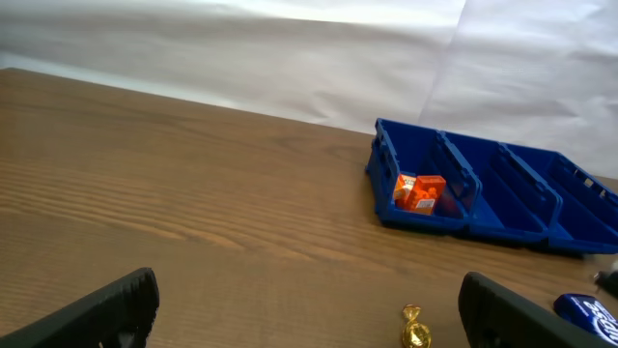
tool tip to the gold candy:
212 millimetres.
tool tip to the blue-wrapped candy bar:
348 millimetres.
tool tip to the blue tray at (519, 197):
429 millimetres.
